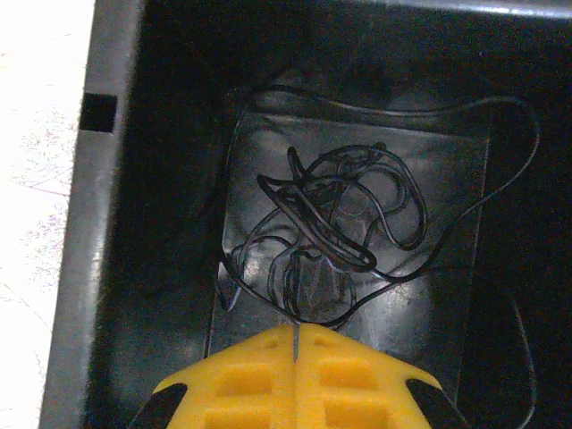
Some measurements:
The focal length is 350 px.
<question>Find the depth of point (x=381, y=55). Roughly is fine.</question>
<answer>around 8 centimeters</answer>
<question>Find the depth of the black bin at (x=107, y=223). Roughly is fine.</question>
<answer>around 7 centimeters</answer>
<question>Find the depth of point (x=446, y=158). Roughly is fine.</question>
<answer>around 13 centimeters</answer>
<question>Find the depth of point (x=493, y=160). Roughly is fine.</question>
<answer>around 12 centimeters</answer>
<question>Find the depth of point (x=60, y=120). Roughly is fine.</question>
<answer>around 15 centimeters</answer>
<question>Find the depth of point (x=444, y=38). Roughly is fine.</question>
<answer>around 7 centimeters</answer>
